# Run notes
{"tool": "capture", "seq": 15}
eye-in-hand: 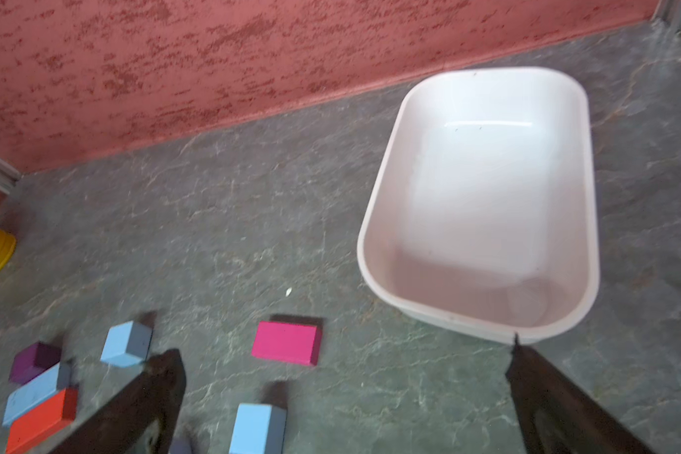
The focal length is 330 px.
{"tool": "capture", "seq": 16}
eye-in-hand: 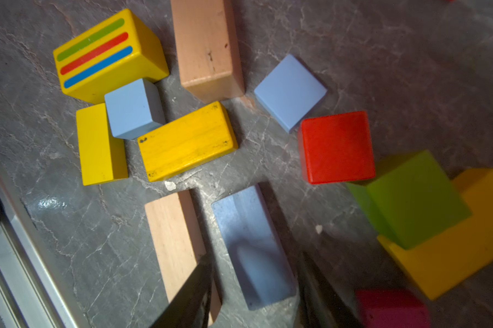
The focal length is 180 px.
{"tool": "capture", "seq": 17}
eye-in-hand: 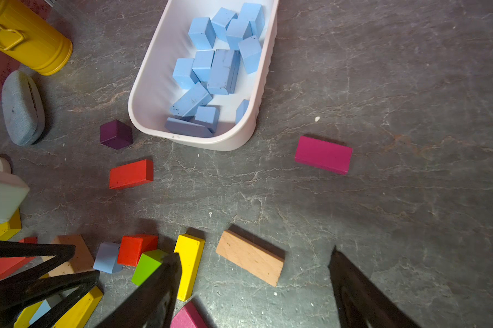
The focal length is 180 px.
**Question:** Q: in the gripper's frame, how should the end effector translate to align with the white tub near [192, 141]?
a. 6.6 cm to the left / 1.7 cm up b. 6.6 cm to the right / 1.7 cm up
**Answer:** a. 6.6 cm to the left / 1.7 cm up

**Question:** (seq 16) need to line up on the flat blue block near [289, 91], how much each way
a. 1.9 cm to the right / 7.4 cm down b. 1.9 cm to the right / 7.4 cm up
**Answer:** b. 1.9 cm to the right / 7.4 cm up

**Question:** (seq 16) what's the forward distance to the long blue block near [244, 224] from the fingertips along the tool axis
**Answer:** 1.6 cm

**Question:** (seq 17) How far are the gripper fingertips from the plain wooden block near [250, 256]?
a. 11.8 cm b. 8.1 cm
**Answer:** a. 11.8 cm

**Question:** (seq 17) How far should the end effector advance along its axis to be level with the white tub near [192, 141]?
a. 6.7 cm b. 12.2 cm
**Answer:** b. 12.2 cm

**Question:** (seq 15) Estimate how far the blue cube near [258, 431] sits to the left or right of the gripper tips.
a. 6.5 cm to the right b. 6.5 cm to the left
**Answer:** b. 6.5 cm to the left

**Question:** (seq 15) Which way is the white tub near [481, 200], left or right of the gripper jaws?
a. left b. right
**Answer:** b. right

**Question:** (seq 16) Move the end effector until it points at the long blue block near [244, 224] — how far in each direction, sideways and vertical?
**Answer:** 0.6 cm to the left / 1.0 cm up

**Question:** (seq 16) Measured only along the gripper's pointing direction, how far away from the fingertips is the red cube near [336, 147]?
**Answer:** 1.6 cm

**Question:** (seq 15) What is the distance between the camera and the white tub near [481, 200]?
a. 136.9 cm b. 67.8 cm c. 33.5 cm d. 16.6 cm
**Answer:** c. 33.5 cm

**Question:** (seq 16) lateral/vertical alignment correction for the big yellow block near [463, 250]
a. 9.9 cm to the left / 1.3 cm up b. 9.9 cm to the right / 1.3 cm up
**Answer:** b. 9.9 cm to the right / 1.3 cm up

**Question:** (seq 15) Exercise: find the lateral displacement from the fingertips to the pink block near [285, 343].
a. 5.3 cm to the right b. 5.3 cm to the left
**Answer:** b. 5.3 cm to the left

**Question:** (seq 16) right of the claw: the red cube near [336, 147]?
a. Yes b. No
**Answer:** a. Yes

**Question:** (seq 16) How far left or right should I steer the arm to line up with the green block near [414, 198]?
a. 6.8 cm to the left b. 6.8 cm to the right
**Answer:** b. 6.8 cm to the right

